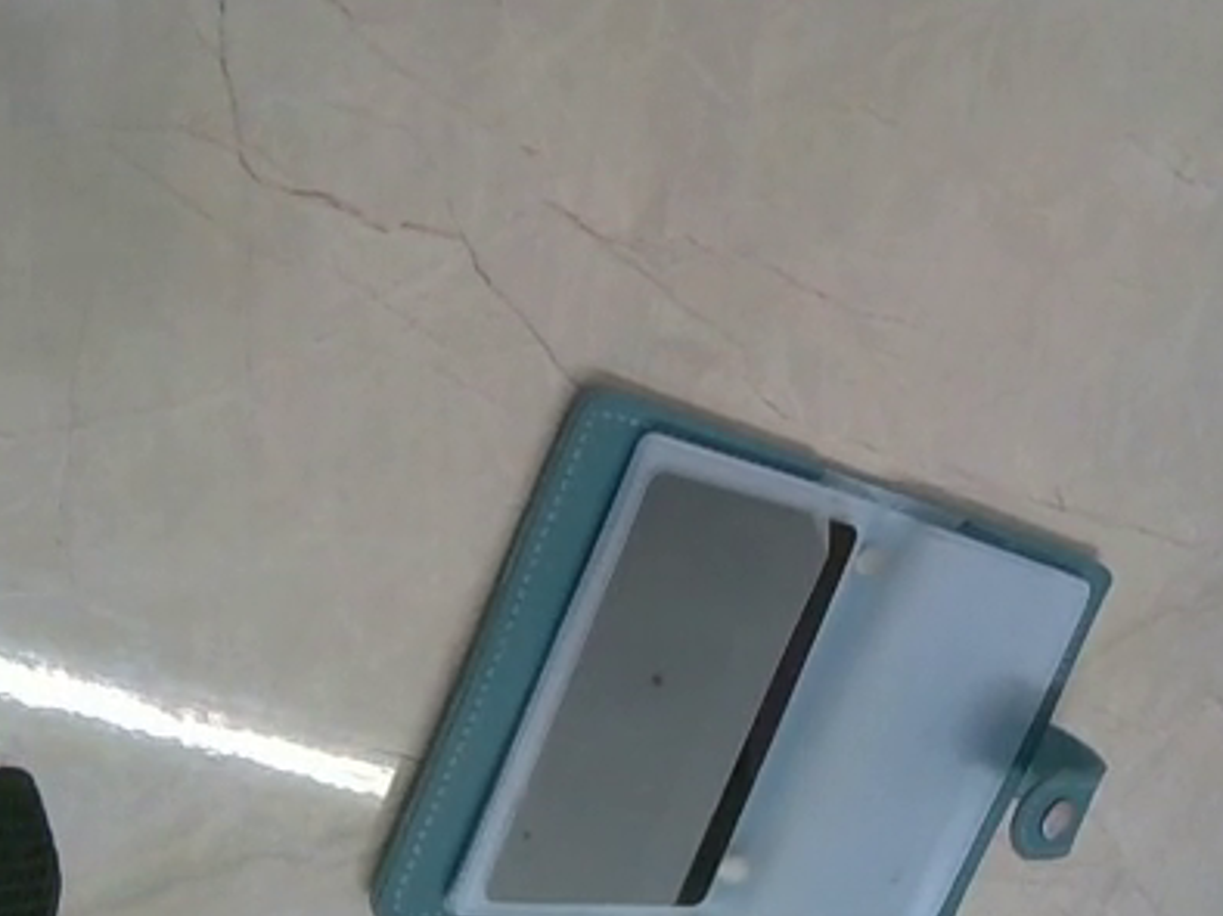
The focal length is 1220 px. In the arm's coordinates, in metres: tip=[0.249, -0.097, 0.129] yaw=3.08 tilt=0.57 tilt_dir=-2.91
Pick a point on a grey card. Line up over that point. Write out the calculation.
Grey card: pixel (656, 687)
Where the gripper would land: (251, 428)
Error right in the picture ≈ 0.067 m
Error up in the picture ≈ -0.061 m
Picture right, in the arm's axes = (cos(yaw), sin(yaw)) = (cos(3.08), sin(3.08)) = (-0.998, 0.062)
Picture up, in the arm's axes = (-sin(yaw), cos(yaw)) = (-0.062, -0.998)
Move = error right × picture right + error up × picture up = 0.067 × (-0.998, 0.062) + (-0.061) × (-0.062, -0.998) = (-0.063, 0.065) m
New position = tip + move = (0.249, -0.097) + (-0.063, 0.065) = (0.186, -0.032) m
Distance to move = √((-0.063)² + 0.065²) = 0.091 m
Already lined up (within 0.02 m)? 0.091 ≥ 0.02, so no
